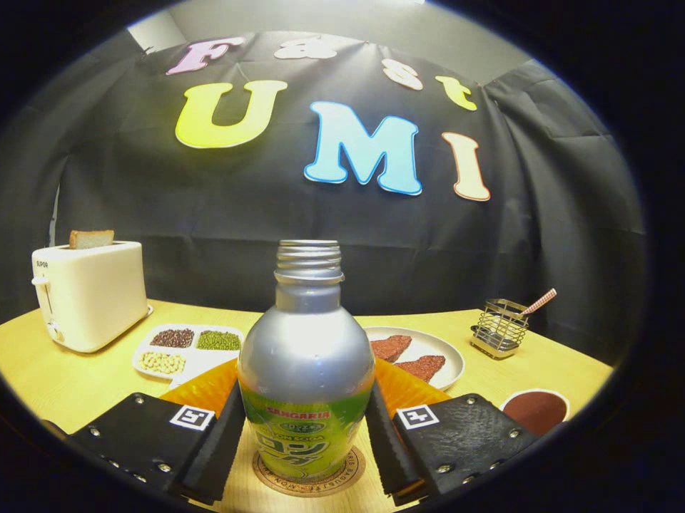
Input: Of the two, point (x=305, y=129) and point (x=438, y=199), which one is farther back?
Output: Point (x=438, y=199)
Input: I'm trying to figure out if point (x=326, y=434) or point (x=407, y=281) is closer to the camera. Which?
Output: Point (x=326, y=434)
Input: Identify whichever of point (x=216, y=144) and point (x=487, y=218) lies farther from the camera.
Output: Point (x=487, y=218)
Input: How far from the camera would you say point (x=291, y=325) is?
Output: 3.5 inches
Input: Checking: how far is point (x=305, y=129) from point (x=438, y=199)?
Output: 16.9 inches
